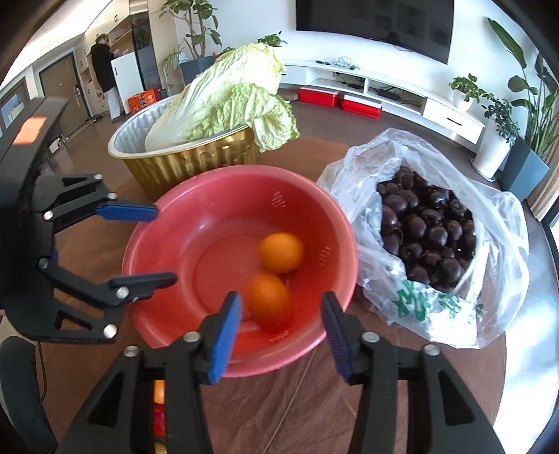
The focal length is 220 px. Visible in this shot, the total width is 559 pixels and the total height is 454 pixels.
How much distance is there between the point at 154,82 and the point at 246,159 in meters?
3.070

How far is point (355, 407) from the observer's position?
0.425ft

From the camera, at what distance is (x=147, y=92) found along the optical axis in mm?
1698

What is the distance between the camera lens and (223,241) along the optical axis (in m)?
0.224

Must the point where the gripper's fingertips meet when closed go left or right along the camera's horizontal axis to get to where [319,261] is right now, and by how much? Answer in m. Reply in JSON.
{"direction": "right", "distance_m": 0.033}

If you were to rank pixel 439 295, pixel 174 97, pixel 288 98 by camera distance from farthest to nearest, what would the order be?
pixel 288 98 > pixel 174 97 > pixel 439 295

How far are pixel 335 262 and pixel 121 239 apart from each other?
26.9 centimetres

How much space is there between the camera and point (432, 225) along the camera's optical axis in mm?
191

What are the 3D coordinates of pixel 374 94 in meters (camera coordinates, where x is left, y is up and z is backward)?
(-0.778, 1.228, -1.338)

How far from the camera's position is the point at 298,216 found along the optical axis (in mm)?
208

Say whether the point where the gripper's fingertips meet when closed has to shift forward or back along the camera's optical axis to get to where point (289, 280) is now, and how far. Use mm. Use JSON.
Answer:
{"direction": "forward", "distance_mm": 68}

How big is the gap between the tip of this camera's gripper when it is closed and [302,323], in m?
0.023

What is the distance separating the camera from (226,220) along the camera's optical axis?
0.754 feet

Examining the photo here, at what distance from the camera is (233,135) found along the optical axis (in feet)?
0.671

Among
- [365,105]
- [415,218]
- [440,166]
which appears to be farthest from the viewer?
[365,105]

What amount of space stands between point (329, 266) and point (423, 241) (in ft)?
0.387

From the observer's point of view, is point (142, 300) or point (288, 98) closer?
point (142, 300)

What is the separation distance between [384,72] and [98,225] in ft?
7.041

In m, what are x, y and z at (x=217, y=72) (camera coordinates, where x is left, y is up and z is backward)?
(0.065, 0.176, -0.163)

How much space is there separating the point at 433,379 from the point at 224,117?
23.4 cm

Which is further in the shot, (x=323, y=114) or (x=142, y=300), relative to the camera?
(x=323, y=114)

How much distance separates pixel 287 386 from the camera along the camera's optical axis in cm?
14.4

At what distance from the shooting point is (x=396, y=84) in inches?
43.43

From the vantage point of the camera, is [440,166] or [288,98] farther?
[288,98]

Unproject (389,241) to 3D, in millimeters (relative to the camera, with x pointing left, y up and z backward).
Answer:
(-109, 1, -193)

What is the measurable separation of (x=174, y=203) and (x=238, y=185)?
6.9cm

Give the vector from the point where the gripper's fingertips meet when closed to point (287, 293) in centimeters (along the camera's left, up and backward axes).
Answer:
(-0.5, -0.5, -4.1)
